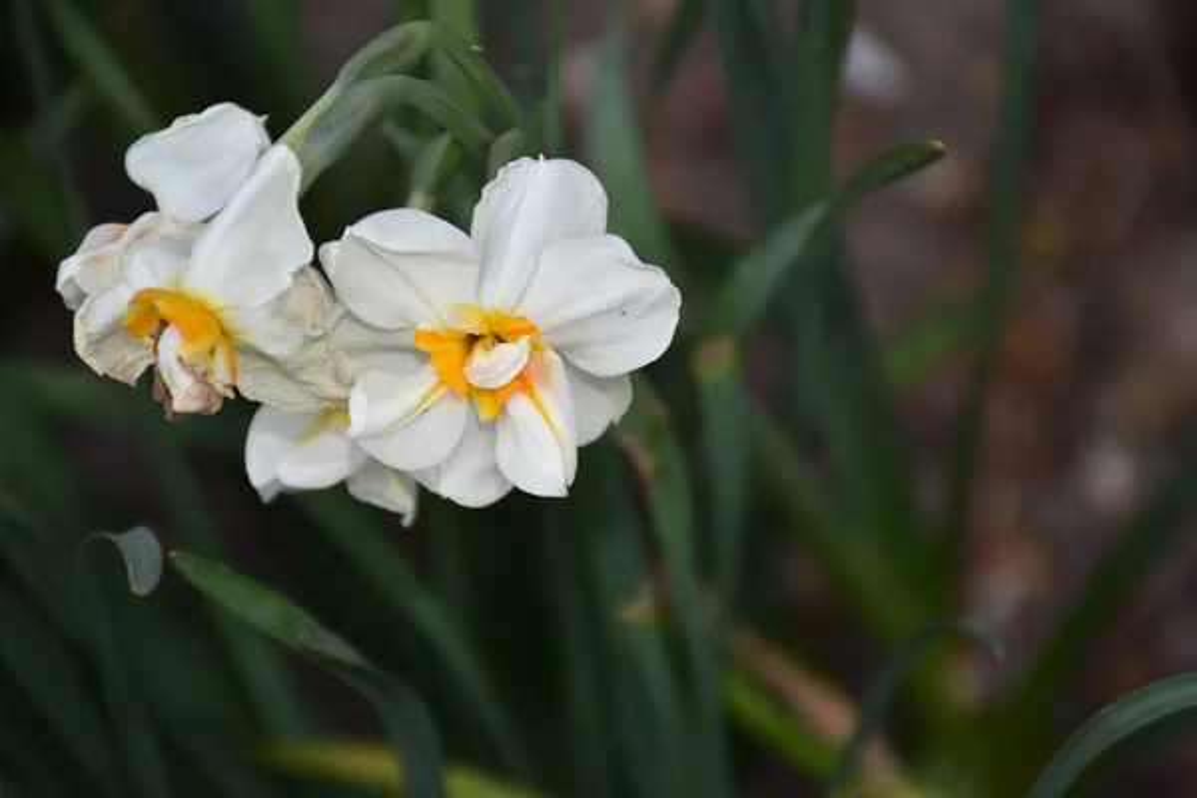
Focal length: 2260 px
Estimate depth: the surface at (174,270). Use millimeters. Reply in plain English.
291 mm.
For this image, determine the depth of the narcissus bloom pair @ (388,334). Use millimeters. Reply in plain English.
Looks like 311 mm.
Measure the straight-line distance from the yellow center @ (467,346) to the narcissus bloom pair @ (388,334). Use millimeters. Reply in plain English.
Around 12 mm, point to point.
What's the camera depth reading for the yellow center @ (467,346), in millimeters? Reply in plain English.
About 315 mm from the camera.
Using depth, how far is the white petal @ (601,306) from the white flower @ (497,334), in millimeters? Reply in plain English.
Roughly 17 mm.
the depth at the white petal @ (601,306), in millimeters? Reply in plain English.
Roughly 304 mm from the viewpoint.
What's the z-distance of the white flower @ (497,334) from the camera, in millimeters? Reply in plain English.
I'd say 312 mm.
